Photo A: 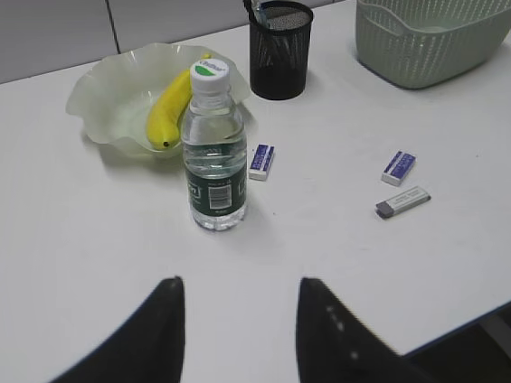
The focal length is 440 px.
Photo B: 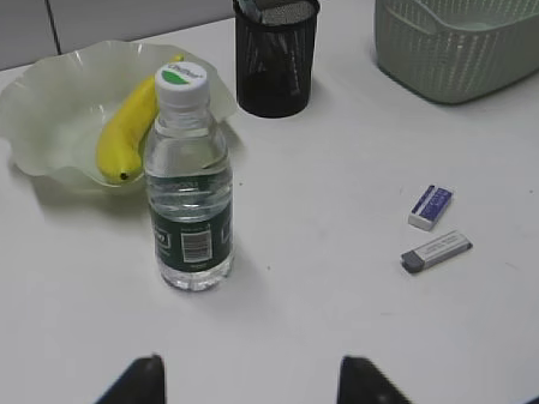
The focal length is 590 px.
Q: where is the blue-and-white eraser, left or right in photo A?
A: Right
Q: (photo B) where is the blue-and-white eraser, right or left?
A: Right
